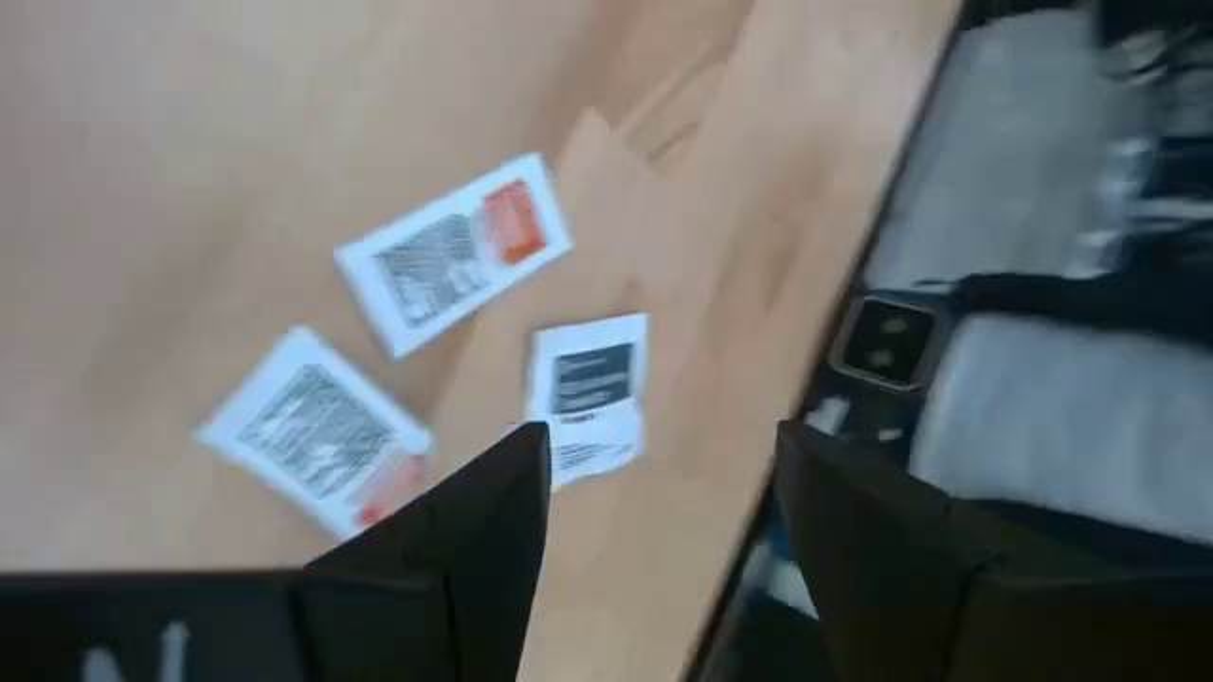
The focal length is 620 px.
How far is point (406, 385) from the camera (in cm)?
16.3
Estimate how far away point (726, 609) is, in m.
0.312
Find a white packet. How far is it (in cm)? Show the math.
Location: (309, 427)
Endpoints: (281, 493), (373, 387)
Size in pixels = √((373 - 281)² + (493 - 387)²) = 140 px
Actual size ≈ 3.3 cm
Distance from the camera = focal length · actual size / size in pixels = 620 · 3.3 / 140 = 14.6 cm
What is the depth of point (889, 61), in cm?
30.9
